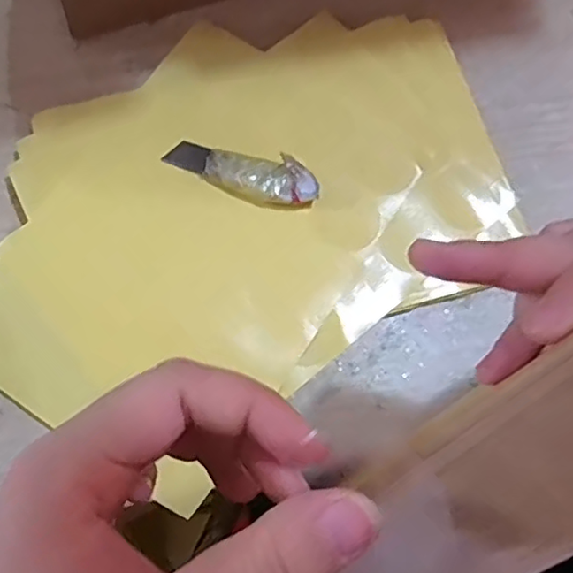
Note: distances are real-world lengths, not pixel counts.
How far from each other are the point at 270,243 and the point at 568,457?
262 mm

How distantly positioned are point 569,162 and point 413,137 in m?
0.109

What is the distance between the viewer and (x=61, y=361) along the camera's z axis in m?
0.344

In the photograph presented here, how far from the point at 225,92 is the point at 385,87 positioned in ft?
0.352

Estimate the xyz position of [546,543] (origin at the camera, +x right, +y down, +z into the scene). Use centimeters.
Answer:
(6.0, 6.1, 14.6)

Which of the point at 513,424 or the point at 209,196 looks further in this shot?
the point at 209,196

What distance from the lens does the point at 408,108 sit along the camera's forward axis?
42.1 centimetres

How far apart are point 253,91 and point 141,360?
193 millimetres

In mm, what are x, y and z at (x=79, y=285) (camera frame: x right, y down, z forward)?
(-130, 0, 358)

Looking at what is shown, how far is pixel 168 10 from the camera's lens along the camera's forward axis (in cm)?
42.0

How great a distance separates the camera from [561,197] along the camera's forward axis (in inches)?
16.88

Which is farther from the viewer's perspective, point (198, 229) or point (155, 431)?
point (198, 229)

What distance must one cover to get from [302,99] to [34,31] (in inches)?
7.63

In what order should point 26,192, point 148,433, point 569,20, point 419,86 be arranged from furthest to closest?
1. point 569,20
2. point 419,86
3. point 26,192
4. point 148,433

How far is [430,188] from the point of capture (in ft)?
1.338

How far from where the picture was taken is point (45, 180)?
14.70 inches

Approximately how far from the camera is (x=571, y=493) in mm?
146

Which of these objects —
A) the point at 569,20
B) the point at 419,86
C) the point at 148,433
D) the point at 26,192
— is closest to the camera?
the point at 148,433

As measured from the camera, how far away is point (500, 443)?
0.506 ft

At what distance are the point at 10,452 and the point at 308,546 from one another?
260 millimetres

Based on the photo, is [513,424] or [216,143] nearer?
[513,424]

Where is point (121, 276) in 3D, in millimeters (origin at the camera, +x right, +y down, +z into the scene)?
(-104, -6, 364)

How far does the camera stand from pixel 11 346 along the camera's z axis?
34.3 centimetres
